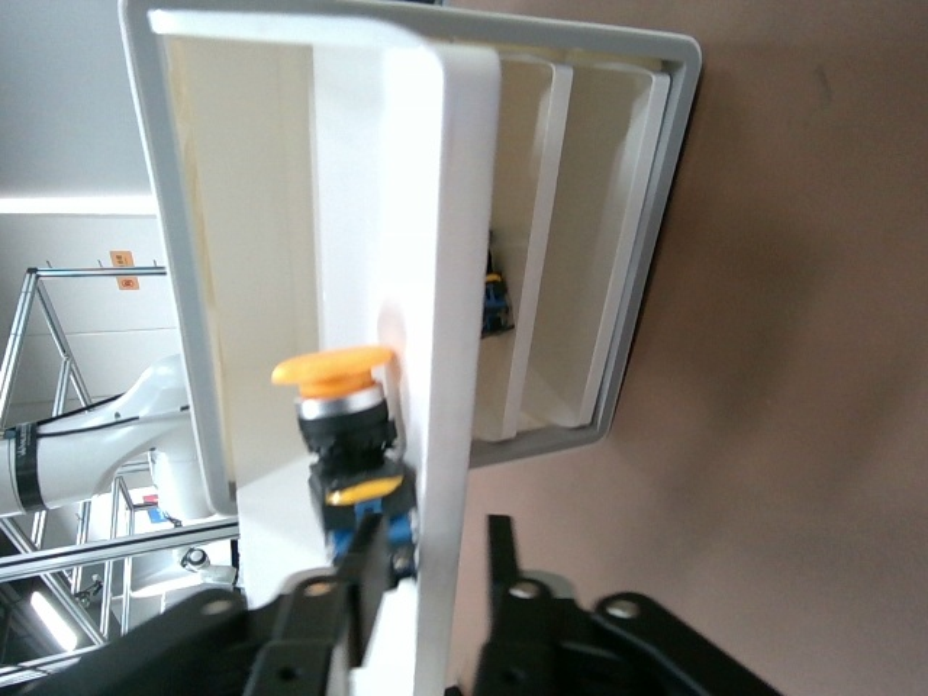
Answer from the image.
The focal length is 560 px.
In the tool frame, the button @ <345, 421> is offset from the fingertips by 3 centimetres to the left, 4 centimetres up and 2 centimetres forward.
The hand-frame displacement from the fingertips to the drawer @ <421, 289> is 0 centimetres to the left, 8 centimetres up and 2 centimetres back.
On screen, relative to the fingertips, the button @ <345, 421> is higher.
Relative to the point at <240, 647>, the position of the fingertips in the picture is higher.
